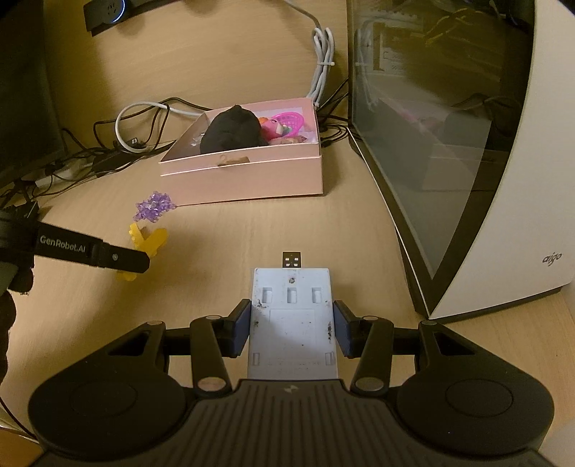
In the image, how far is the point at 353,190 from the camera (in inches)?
13.24

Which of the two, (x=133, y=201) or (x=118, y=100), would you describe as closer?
(x=133, y=201)

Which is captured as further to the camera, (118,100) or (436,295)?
(118,100)

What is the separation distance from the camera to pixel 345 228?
288 millimetres

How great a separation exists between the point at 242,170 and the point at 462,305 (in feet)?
0.858

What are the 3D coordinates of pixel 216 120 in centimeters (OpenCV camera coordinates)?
(-9.7, -16.2, 31.5)

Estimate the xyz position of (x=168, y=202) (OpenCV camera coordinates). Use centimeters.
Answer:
(-17.1, -6.2, 34.6)

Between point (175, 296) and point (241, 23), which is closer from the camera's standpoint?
point (175, 296)

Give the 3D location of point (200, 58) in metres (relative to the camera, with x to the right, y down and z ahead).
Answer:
(-0.168, -0.347, 0.393)

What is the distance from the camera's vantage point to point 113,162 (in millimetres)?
450

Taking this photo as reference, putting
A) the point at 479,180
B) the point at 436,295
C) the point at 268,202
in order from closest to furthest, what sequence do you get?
the point at 479,180, the point at 436,295, the point at 268,202

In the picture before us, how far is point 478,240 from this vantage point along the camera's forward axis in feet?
0.412

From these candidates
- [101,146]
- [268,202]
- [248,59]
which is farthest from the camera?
[101,146]

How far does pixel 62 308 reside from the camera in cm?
23.0

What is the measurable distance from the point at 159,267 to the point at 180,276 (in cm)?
3.3

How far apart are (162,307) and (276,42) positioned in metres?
0.454

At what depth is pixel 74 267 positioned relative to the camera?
274mm

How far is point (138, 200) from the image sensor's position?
36.4 cm

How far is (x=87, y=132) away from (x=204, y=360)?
2.223 ft

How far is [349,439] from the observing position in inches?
1.62

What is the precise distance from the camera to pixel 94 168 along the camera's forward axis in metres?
0.436

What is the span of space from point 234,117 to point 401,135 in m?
0.201

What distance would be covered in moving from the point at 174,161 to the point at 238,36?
11.17 inches
